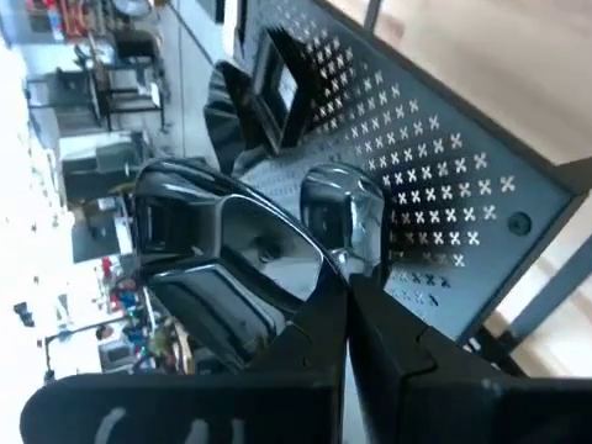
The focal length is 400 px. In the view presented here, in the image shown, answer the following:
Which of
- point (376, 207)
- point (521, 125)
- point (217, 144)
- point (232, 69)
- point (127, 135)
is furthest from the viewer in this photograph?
point (127, 135)

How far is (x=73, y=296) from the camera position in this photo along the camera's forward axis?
369.2 cm

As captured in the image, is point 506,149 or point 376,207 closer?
point 506,149

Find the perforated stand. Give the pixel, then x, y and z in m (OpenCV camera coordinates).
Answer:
(461,160), at (0.074, -0.027, 0.174)

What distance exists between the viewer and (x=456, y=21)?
1.051 feet

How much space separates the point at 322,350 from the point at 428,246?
155mm

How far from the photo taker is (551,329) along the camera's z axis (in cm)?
29.3

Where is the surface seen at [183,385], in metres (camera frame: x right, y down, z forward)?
(-0.010, 0.014, 0.035)

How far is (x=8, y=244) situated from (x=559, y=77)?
4350 mm

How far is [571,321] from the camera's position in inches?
10.92

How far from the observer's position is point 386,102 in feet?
0.698

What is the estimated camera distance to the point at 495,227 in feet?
0.541

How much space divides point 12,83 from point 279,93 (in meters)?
4.518

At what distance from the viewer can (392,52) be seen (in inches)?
8.39

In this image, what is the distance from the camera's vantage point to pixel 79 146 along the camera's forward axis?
12.963 feet

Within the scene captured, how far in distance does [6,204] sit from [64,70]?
1.352 metres

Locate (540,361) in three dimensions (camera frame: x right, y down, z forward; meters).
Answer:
(0.195, 0.112, 0.305)

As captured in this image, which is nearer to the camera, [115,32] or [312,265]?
[312,265]
